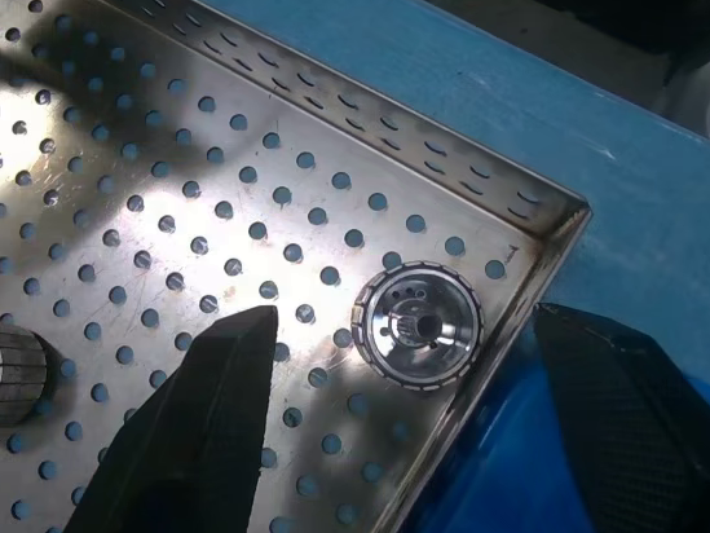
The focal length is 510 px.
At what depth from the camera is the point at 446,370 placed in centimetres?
15.9

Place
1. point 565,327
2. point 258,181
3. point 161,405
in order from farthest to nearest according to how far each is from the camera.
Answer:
point 258,181 > point 565,327 > point 161,405

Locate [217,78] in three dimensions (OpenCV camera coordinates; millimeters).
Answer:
(-54, -74, 197)

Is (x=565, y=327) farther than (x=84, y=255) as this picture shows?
No

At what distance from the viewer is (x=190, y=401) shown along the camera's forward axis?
0.07m

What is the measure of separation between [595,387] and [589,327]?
0.035ft

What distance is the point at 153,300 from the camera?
0.18 m

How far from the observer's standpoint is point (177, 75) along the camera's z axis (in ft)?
0.65

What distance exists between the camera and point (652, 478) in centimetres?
6.4

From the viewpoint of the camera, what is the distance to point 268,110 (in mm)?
192

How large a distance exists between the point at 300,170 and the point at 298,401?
0.08 m

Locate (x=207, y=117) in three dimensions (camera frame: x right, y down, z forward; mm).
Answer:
(-57, -58, 195)

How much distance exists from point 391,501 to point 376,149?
121mm

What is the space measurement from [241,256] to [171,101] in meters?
0.07

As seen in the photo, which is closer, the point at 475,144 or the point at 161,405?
the point at 161,405

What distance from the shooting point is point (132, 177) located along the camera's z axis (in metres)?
0.19

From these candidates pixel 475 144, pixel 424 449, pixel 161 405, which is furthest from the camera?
pixel 424 449

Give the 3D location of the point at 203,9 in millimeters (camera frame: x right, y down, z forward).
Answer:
(-49, -83, 163)

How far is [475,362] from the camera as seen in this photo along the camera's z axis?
159 mm

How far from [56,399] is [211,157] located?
105 millimetres

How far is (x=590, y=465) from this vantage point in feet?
0.26

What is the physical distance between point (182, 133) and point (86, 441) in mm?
118

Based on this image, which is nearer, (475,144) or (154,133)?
(475,144)
